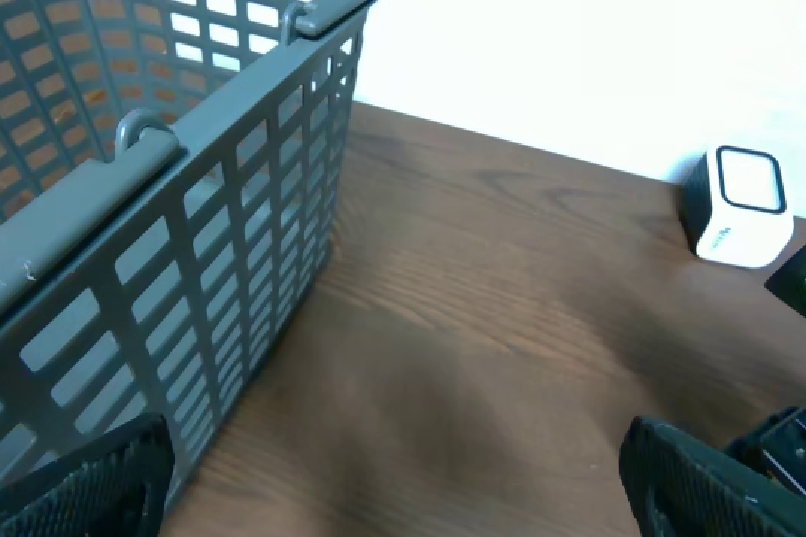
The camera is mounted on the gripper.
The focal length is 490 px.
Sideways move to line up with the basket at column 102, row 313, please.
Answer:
Left: 9.1 centimetres.
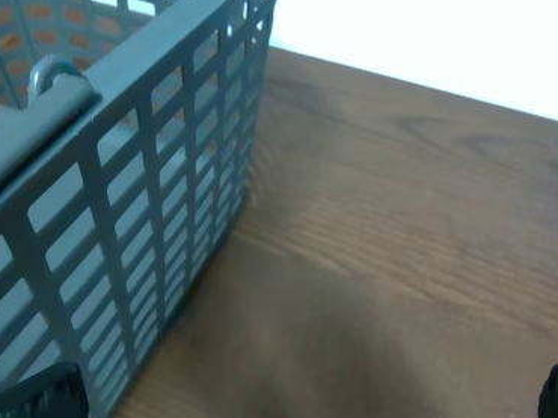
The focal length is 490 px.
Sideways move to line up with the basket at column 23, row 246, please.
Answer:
Left: 8.9 centimetres.
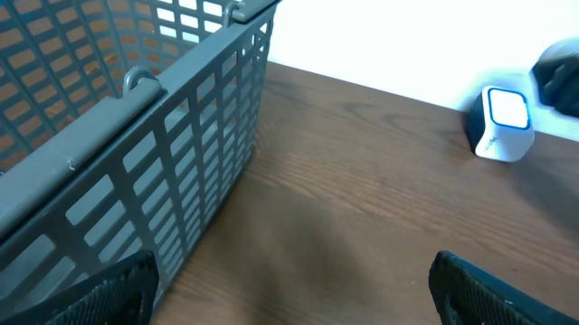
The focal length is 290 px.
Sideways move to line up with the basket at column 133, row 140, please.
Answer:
Left: 7.2 centimetres.
